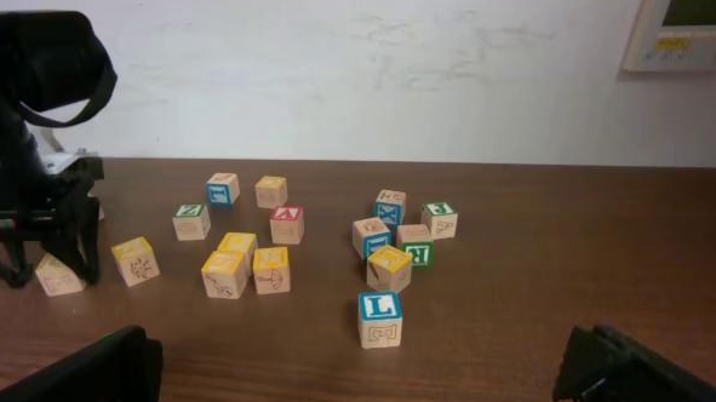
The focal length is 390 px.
the spot at (710, 287) or the spot at (145, 199) in front: The spot at (710, 287).
the spot at (474, 73) or the spot at (235, 306) in front: The spot at (235, 306).
measured depth of the spot at (384, 10): 53.4cm.
the spot at (229, 9) camera range: 53.8cm.
the spot at (235, 306) / the spot at (384, 10) distance: 42.6cm.
distance between the spot at (496, 172) and the spot at (710, 287): 28.1cm.
distance between the spot at (474, 73) and the spot at (145, 199): 49.0cm.
the spot at (496, 172) camera distance: 59.5cm.
